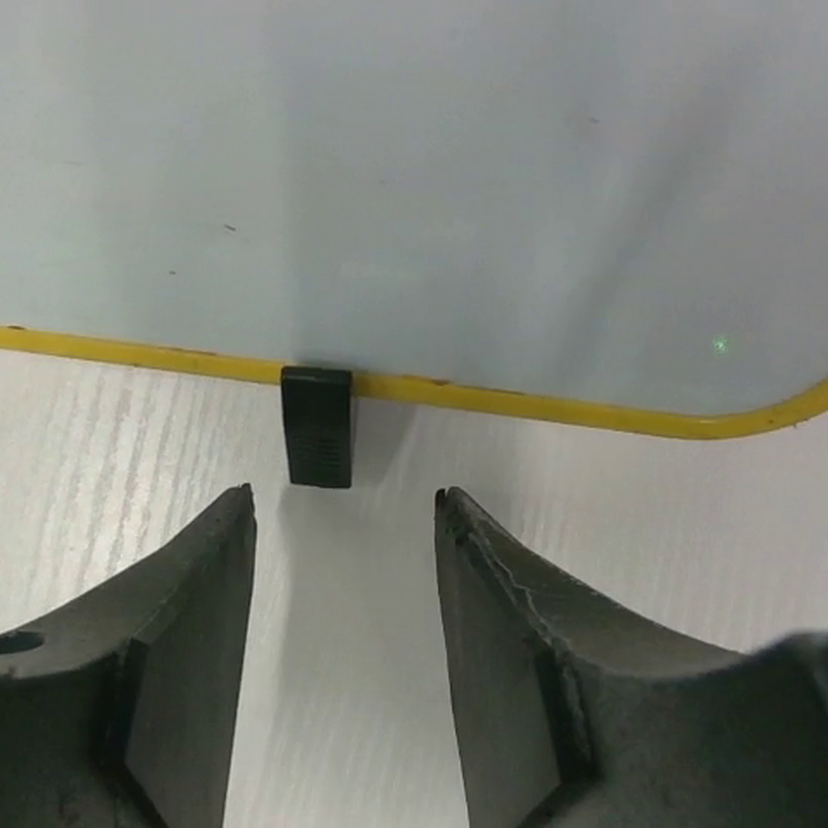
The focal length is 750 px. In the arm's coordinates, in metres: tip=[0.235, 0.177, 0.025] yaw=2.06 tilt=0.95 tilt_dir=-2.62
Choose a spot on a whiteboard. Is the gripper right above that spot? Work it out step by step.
Whiteboard: pixel (601, 207)
Spot straight below the gripper: (348, 496)
Error right in the picture ≈ 0.039 m
Error up in the picture ≈ 0.044 m
Picture right, in the arm's axes = (cos(yaw), sin(yaw)) = (cos(2.06), sin(2.06)) = (-0.470, 0.883)
Picture up, in the arm's axes = (-sin(yaw), cos(yaw)) = (-0.883, -0.470)
Move = error right × picture right + error up × picture up = 0.039 × (-0.470, 0.883) + 0.044 × (-0.883, -0.470) = (-0.057, 0.014) m
Target = tip + move = (0.235, 0.177) + (-0.057, 0.014) = (0.178, 0.191) m
Distance to move = √((-0.057)² + 0.014²) = 0.059 m
Lined up (within 0.02 m)? 0.059 ≥ 0.02, so no
